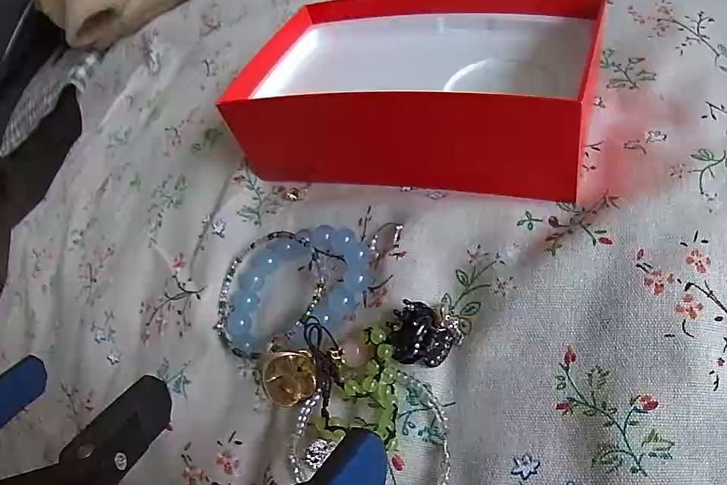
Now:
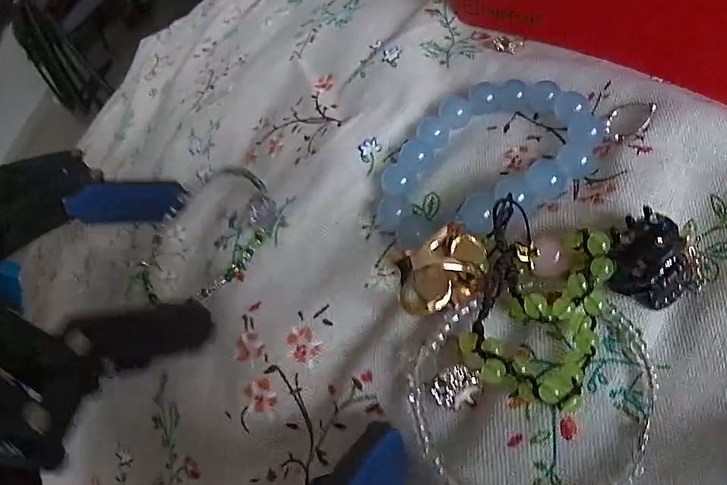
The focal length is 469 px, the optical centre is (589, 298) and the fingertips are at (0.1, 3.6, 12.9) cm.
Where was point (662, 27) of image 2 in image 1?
[392, 156]
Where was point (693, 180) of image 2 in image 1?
[440, 264]
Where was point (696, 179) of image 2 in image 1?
[443, 263]
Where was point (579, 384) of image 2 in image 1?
[393, 431]
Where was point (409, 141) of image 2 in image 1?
[239, 291]
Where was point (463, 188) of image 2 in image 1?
[288, 317]
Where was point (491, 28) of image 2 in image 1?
[285, 180]
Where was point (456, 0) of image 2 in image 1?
[253, 164]
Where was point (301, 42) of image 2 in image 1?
[152, 228]
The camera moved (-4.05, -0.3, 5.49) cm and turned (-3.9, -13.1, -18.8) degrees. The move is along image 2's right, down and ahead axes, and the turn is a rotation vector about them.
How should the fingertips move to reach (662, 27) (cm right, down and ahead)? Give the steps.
In image 1: (392, 156)
Lens distortion: too large to triangulate
Estimated depth ≈ 13.6 cm
Right of the camera ≈ 2.5 cm
Down from the camera ≈ -9.0 cm
Offset = (right, down, depth) − fingertips = (2.5, -9.0, 13.6) − (0.1, 3.6, 12.9) = (2.4, -12.6, 0.7) cm
If I closed now, would that point be between the fingertips? no
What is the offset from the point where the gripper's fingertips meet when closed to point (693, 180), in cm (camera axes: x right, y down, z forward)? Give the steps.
In image 1: (440, 264)
Lens distortion: too large to triangulate
Estimated depth ≈ 13.7 cm
Right of the camera ≈ 3.2 cm
Down from the camera ≈ -3.6 cm
Offset = (right, down, depth) − fingertips = (3.2, -3.6, 13.7) − (0.1, 3.6, 12.9) = (3.1, -7.2, 0.8) cm
If I closed now, would that point be between the fingertips? no
